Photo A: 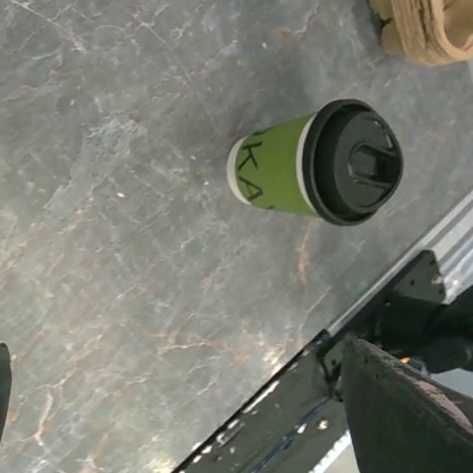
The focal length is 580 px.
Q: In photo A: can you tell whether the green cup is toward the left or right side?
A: Right
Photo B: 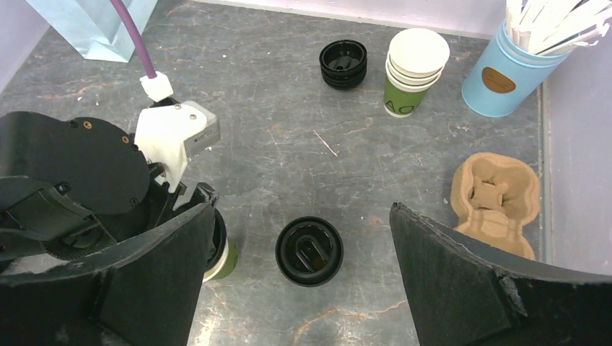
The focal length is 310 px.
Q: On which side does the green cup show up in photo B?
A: Right
